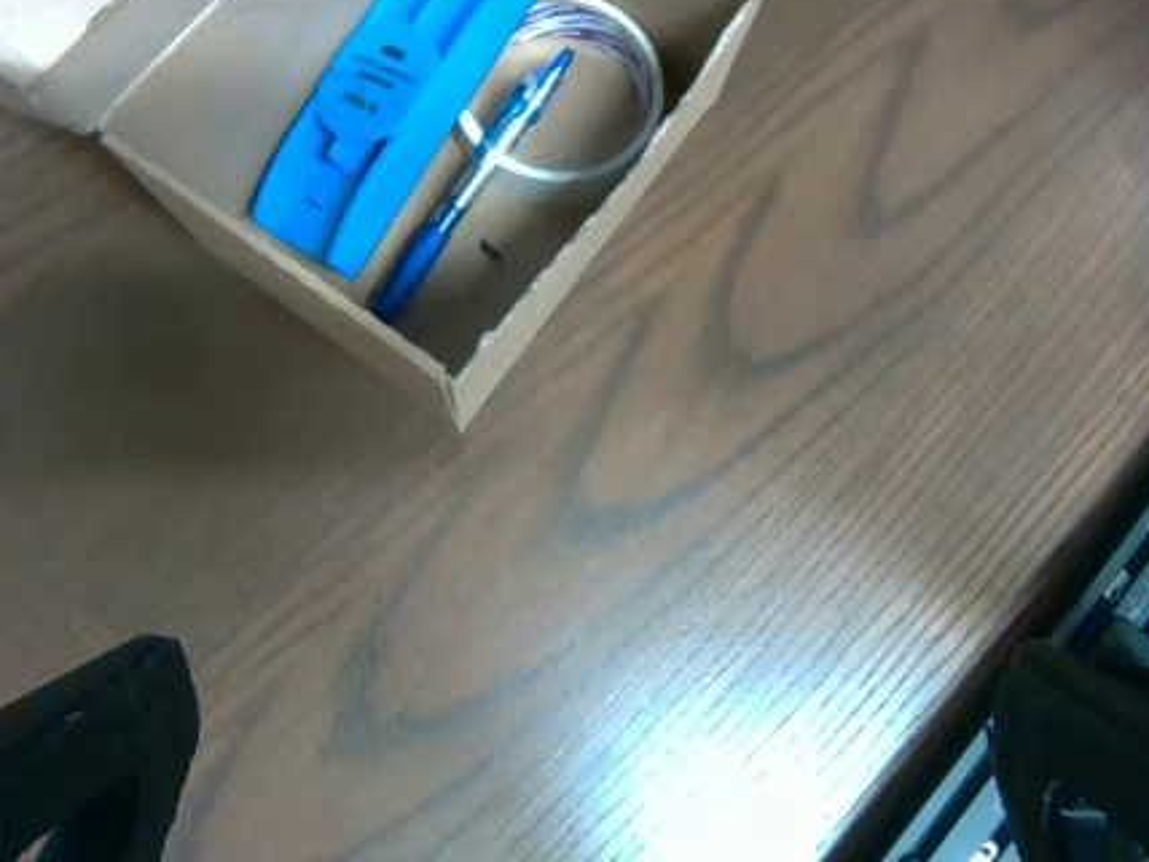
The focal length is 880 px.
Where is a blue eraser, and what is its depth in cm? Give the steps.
Pixel: (404, 79)
Endpoints: (337, 58), (450, 131)
Apparent span = sqrt((450 - 337)**2 + (131 - 58)**2) = 135 px
Real span ~ 5.3 cm
Distance = focal length * real span / apparent span = 880 * 5.3 / 135 = 34.5 cm
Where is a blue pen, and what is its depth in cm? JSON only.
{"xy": [535, 92], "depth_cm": 36.5}
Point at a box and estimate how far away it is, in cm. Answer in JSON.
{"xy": [154, 25], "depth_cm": 28.2}
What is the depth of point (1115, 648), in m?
0.333
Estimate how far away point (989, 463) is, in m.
0.372
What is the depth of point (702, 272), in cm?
38.1
